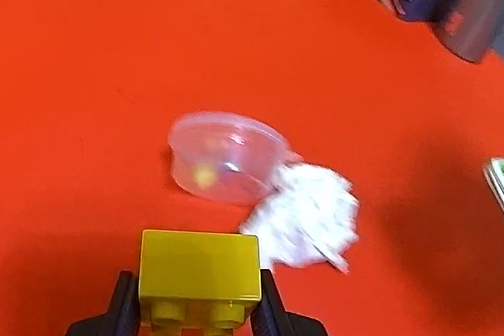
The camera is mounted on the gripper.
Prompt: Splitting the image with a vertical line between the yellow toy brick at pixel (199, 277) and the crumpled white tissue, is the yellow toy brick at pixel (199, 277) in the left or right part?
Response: Left

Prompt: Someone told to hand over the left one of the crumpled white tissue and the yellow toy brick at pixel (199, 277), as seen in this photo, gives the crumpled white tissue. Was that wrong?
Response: Yes

